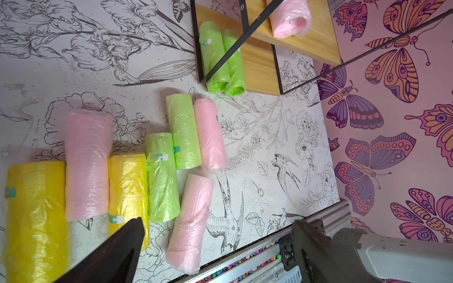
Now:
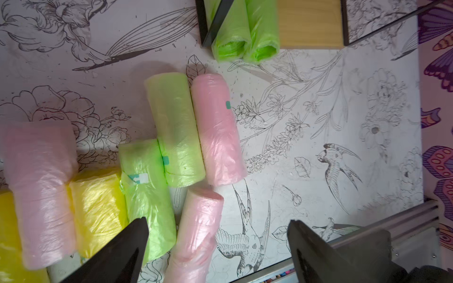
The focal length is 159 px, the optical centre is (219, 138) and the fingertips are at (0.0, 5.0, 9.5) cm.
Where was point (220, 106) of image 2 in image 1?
[213, 118]
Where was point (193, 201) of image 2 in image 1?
[194, 179]
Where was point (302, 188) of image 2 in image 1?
[263, 184]
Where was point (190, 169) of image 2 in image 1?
[194, 156]
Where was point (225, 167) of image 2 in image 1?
[216, 157]
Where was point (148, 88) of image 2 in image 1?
[167, 101]
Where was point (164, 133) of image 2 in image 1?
[177, 130]
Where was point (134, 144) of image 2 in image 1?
[159, 133]
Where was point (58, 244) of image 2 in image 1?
[98, 202]
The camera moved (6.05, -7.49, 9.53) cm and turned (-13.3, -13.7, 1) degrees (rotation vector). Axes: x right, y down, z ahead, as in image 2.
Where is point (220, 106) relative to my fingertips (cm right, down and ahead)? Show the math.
Same point in image 1: (213, 118)
Lens distortion: small
Corrected for the turn = (213, 118) rotated by (13.3, 13.7, -1) degrees = (252, 77)
Shift in x = 252 − 220 = 32 px
Pixels from centre = 252 − 219 = 33 px
Depth = (focal length × move right − pixels from centre × move ahead) ÷ shift = (159 × 6.05 − 33 × 9.53) ÷ 32 = (961.95 − 314.49) ÷ 32 = 647.46 ÷ 32 = 20.2 cm
Right of the camera ≈ 0.1 cm
Down from the camera ≈ -3.8 cm
Offset = (right, down, depth) − fingertips = (0.1, -3.8, 20.2) − (0.0, 5.0, 9.5) = (0.1, -8.8, 10.7) cm
Would closing now pinch that exact spot? no
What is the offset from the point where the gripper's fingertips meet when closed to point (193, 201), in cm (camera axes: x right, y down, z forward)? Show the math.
Same point in image 1: (194, 179)
Lens distortion: small
Corrected for the turn = (194, 179) rotated by (13.3, 13.7, -1) degrees = (233, 141)
Shift in y = 141 − 201 = -60 px
Pixels from centre = 141 − 138 = 3 px
Depth = (focal length × move down − pixels from centre × move ahead) ÷ shift = (159 × (-7.49) − 3 × 9.53) ÷ (-60) = (-1190.91 − 28.59) ÷ (-60) = -1219.5 ÷ (-60) = 20.3 cm
Right of the camera ≈ -3.3 cm
Down from the camera ≈ 7.6 cm
Offset = (right, down, depth) − fingertips = (-3.3, 7.6, 20.3) − (0.0, 5.0, 9.5) = (-3.3, 2.6, 10.8) cm
Would closing now pinch that exact spot? no
